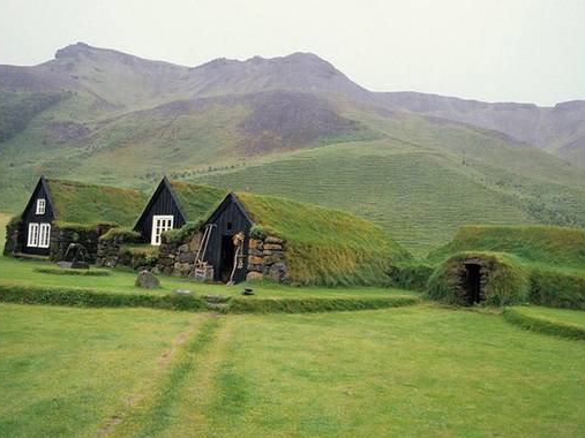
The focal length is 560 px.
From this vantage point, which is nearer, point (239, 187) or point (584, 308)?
point (584, 308)

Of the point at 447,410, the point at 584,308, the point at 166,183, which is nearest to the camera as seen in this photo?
the point at 447,410

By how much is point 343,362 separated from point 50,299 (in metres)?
10.3

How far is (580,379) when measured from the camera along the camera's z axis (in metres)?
11.9

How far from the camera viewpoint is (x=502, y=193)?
2824 inches

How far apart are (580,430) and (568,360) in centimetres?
592

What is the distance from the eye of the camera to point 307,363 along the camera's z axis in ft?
39.8

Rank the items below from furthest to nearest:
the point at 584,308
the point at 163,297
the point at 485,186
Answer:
the point at 485,186 > the point at 584,308 > the point at 163,297

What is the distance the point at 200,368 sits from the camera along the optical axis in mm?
11228

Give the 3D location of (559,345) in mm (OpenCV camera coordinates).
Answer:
(7699, 3650, 16085)

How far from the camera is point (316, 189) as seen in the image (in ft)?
242

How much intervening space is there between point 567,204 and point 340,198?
101ft

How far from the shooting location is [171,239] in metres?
29.6

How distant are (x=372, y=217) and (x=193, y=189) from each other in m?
31.0

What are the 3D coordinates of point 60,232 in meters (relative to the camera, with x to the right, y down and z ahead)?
(-14.11, 0.81, 34.04)

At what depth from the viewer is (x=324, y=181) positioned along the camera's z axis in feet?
255

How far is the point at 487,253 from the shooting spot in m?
25.6

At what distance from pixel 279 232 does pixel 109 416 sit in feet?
61.2

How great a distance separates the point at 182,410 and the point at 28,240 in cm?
3296

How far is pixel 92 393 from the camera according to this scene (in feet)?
30.0

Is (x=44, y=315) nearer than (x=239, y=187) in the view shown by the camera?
Yes

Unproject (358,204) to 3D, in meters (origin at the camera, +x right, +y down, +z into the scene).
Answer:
(8.05, -1.76, 68.27)

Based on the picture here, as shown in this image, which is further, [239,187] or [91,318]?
[239,187]
